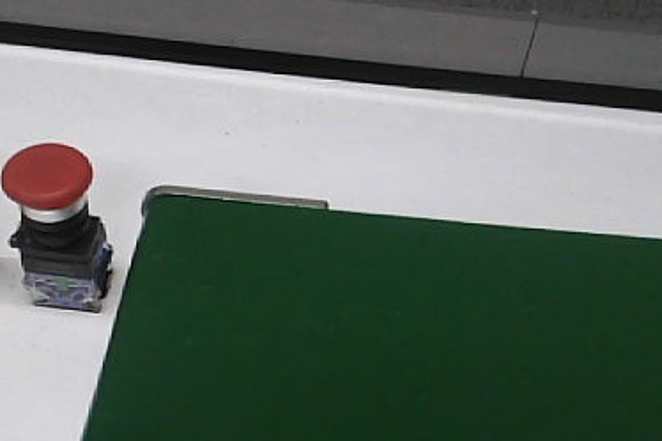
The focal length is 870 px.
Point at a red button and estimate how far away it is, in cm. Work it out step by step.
Position in the image: (48, 176)
Endpoints: (2, 177), (91, 177)
Size in the image = 91 - 2 = 89 px
Physical size ≈ 3.7 cm
Depth = focal length × physical size / size in the image = 870 × 3.7 / 89 = 36.2 cm
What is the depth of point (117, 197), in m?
0.47
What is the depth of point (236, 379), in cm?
31.8
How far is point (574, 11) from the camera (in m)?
0.49
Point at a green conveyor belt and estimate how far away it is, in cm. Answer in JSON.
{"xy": [622, 399], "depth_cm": 31.8}
